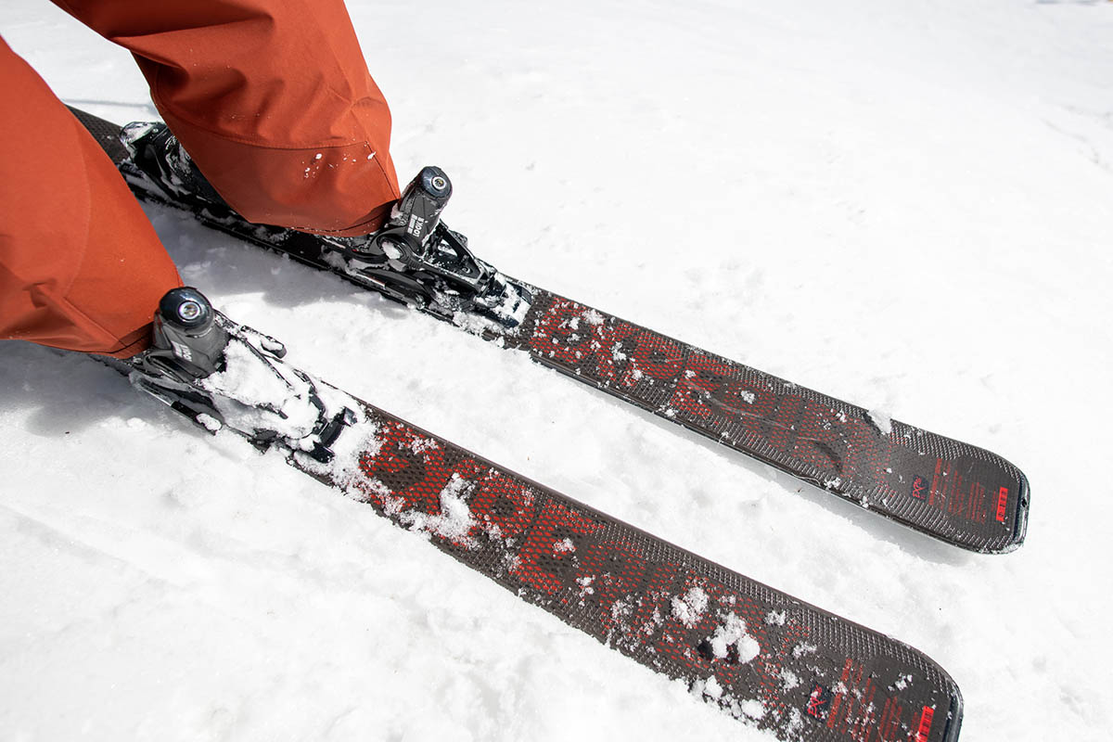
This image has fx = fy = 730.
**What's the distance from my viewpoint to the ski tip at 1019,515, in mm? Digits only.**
765

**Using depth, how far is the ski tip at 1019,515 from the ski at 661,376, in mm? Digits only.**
400

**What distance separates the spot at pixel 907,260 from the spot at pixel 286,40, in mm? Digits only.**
870

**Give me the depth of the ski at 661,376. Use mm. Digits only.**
833

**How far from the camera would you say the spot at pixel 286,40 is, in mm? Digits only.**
598

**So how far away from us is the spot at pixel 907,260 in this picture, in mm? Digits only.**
1057

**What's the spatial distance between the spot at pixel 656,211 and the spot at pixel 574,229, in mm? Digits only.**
136

